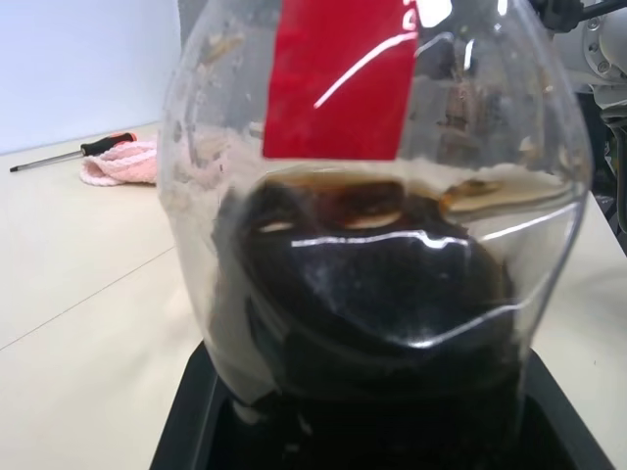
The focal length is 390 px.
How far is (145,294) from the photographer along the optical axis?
28.8 centimetres

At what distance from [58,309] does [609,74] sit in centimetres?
40.9

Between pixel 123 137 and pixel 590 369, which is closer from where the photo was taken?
pixel 590 369

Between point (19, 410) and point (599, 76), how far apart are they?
0.401 meters

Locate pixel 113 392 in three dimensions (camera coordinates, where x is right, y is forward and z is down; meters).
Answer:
(-0.111, 0.210, 0.086)

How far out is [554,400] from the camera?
7.1 centimetres

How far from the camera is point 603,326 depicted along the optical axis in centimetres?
29.7

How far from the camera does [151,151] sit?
497 millimetres

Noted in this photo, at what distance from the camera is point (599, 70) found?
0.846 ft

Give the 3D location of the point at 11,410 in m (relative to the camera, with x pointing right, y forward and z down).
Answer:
(-0.156, 0.196, 0.090)

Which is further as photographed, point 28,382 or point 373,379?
point 28,382

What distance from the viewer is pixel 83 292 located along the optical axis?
286 mm

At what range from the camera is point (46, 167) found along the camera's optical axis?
51.8cm

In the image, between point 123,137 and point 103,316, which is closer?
point 103,316

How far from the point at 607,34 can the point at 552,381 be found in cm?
26.7

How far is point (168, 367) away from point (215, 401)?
0.563 ft

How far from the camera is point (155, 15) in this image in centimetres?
77.7
